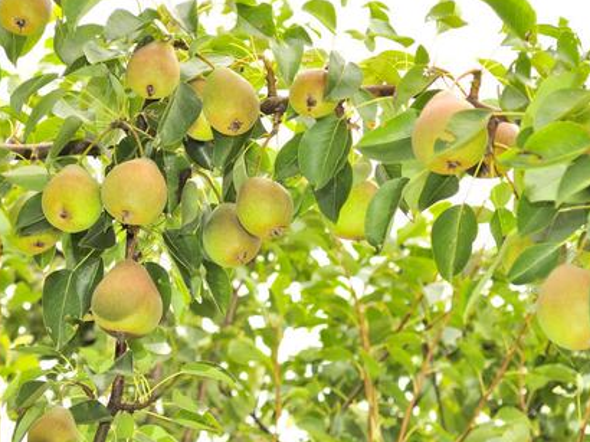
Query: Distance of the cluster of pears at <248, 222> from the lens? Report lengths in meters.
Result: 1.87
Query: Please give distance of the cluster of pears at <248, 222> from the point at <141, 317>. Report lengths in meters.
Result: 0.15
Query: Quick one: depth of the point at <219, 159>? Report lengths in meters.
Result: 1.90
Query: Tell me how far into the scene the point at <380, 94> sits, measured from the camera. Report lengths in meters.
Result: 1.87
